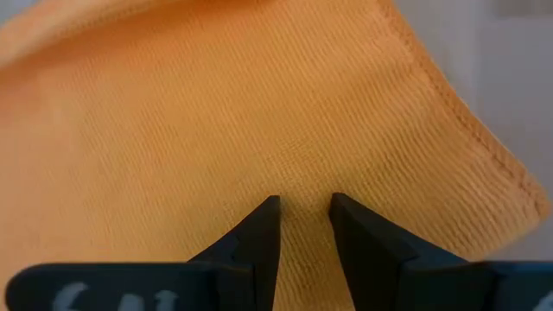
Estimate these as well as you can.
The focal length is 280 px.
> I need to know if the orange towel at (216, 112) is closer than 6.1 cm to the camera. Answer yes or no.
no
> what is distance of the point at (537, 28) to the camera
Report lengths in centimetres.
roughly 9.9 cm
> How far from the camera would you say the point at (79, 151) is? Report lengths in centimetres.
roughly 13.6 cm
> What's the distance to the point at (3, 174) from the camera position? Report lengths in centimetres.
roughly 13.7 cm
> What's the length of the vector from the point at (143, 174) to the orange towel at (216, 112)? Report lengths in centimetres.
roughly 4.5 cm
